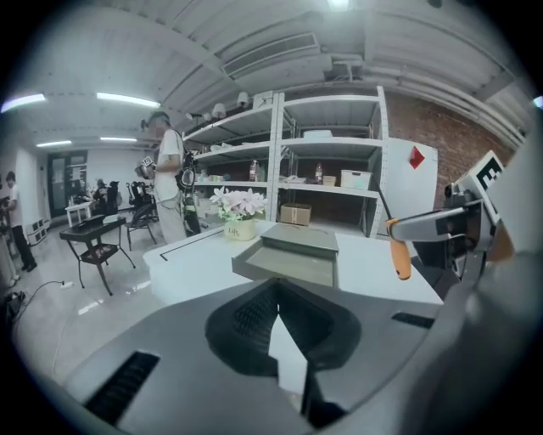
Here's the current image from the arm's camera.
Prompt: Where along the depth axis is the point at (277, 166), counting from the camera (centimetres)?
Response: I'd estimate 121.0 cm.

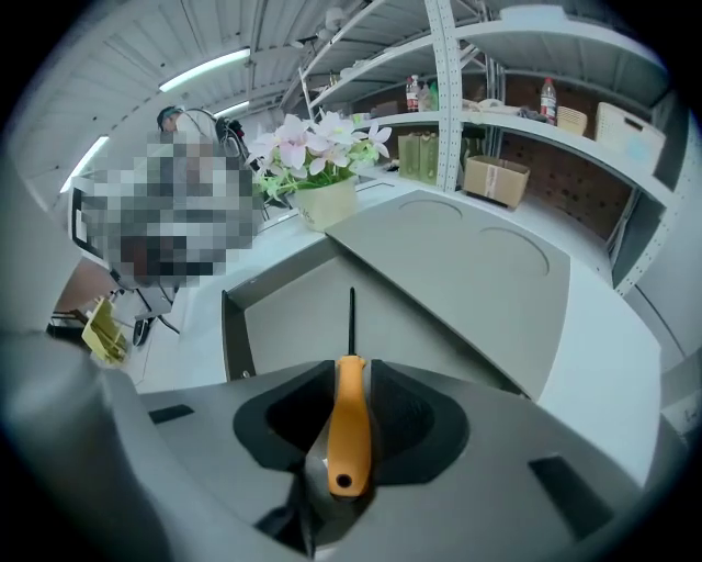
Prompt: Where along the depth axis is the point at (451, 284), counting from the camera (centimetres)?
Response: I'd estimate 11.1 cm.

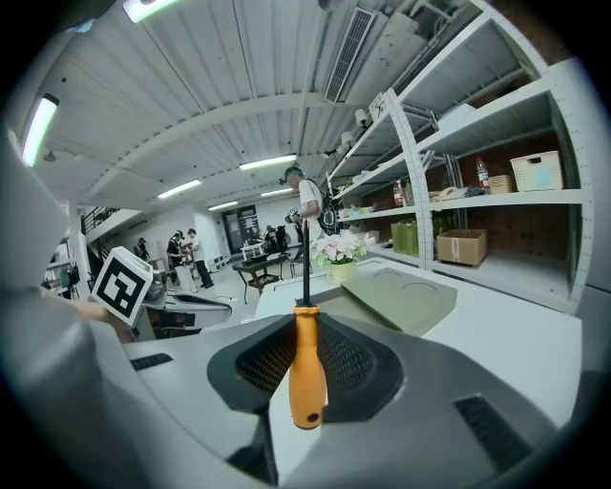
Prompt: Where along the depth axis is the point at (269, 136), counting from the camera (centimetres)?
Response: I'd estimate 238.8 cm.

